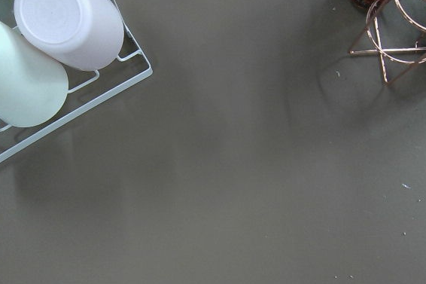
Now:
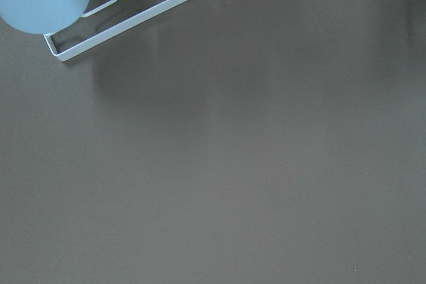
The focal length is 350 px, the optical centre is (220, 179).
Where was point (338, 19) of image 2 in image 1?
[227, 111]
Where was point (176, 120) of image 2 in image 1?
[94, 213]
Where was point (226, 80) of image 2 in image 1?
[137, 172]
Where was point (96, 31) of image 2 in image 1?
[16, 141]
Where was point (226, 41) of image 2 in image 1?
[134, 138]
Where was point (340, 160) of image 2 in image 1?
[243, 231]
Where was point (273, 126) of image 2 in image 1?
[182, 208]
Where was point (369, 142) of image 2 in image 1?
[266, 212]
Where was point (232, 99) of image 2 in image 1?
[144, 189]
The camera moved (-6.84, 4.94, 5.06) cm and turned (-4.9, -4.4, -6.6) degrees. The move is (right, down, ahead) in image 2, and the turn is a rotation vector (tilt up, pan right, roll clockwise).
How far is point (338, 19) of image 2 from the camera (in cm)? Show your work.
Match in image 1: (227, 111)
Lens distortion: small
Corrected for the turn = (227, 111) rotated by (4.9, 4.4, 6.6) degrees = (264, 82)
Parallax in x = 264 - 338 = -74 px
Pixels from centre = 264 - 220 = 44 px
Depth = (focal length * move right - pixels from centre * move ahead) / parallax = (350 * (-6.84) - 44 * 5.06) / (-74) = (-2394 - 222.64) / (-74) = -2616.64 / (-74) = 35.4 cm
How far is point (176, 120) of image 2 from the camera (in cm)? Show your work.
Match in image 1: (94, 213)
Lens distortion: small
Corrected for the turn = (94, 213) rotated by (4.9, 4.4, 6.6) degrees = (123, 170)
Parallax in x = 123 - 176 = -53 px
Pixels from centre = 123 - 220 = -97 px
Depth = (focal length * move right - pixels from centre * move ahead) / parallax = (350 * (-6.84) - (-97) * 5.06) / (-53) = (-2394 - (-490.82)) / (-53) = -1903.18 / (-53) = 35.9 cm
